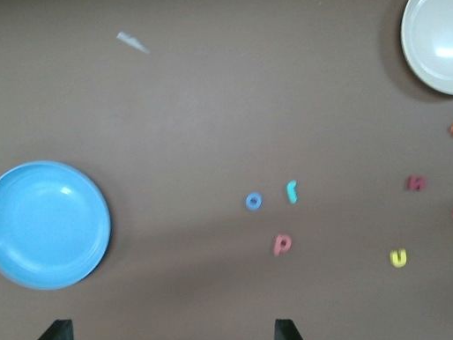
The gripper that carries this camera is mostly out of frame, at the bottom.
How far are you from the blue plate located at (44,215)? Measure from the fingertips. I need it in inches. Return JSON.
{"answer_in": 17.4}
